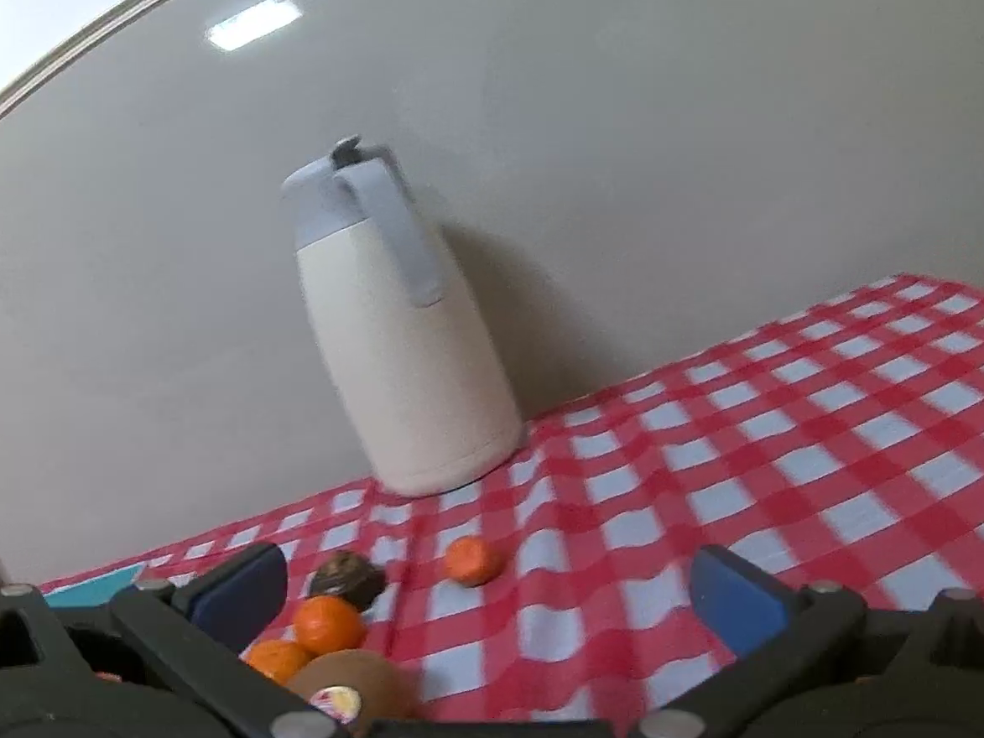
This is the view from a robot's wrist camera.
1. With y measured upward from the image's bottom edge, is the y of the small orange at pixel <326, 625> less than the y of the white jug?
yes
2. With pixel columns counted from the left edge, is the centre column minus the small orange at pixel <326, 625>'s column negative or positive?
positive
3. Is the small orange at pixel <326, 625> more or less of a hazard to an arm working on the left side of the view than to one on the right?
more
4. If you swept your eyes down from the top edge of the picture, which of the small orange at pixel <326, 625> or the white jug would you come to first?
the white jug
